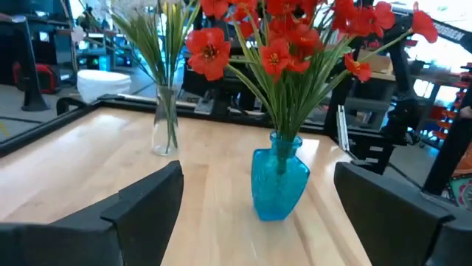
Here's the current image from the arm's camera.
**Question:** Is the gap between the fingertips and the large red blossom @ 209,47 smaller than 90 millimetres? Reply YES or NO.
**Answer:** NO.

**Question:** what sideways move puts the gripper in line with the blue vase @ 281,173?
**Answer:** Right 47 millimetres.

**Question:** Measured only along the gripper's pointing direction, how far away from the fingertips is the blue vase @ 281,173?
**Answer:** About 188 millimetres.

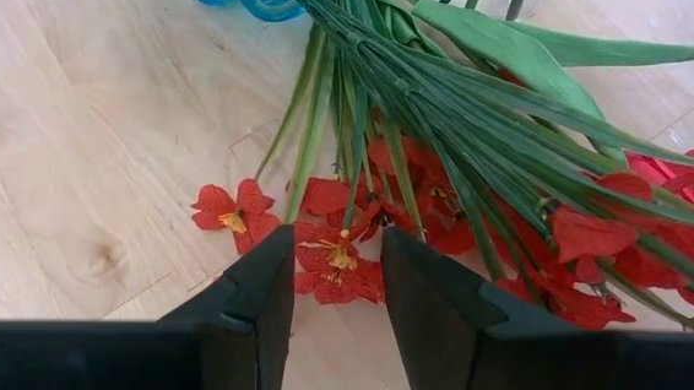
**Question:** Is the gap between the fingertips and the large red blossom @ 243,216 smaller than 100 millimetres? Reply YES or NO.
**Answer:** YES.

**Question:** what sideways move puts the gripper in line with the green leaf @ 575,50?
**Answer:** Right 98 millimetres.

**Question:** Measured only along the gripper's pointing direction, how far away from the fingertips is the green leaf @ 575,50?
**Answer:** About 68 millimetres.

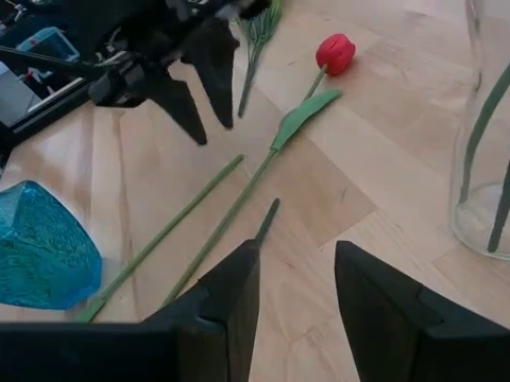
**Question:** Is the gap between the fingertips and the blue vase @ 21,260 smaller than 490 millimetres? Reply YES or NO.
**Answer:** YES.

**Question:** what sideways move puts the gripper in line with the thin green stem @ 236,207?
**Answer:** Left 35 millimetres.

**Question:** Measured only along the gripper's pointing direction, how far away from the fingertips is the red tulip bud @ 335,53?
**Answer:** About 272 millimetres.

